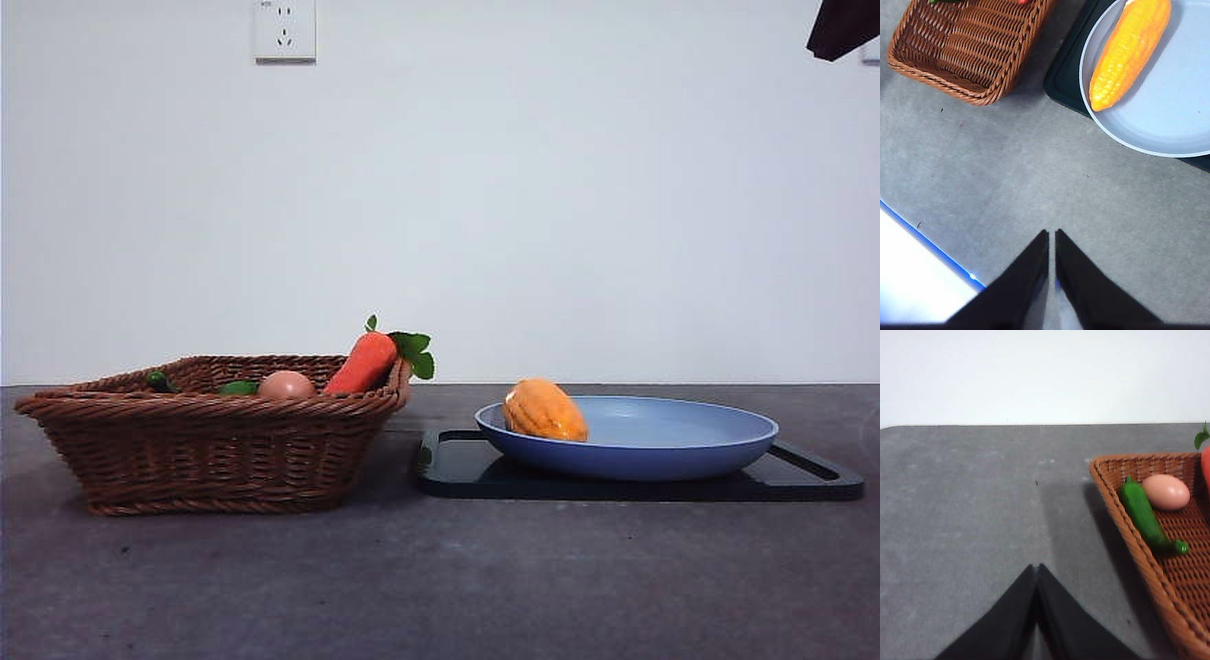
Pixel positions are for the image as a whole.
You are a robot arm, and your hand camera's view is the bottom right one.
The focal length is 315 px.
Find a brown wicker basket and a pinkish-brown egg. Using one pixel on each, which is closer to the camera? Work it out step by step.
Brown wicker basket: pixel (1198, 609), depth ≈ 27.3 cm
Pinkish-brown egg: pixel (1167, 492), depth ≈ 38.0 cm
Depths: 27.3 < 38.0
Closer to the camera: brown wicker basket
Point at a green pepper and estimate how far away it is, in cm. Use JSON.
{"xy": [1146, 516], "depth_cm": 34.7}
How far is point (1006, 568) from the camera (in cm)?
33.1
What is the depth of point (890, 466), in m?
0.539
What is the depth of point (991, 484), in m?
0.486
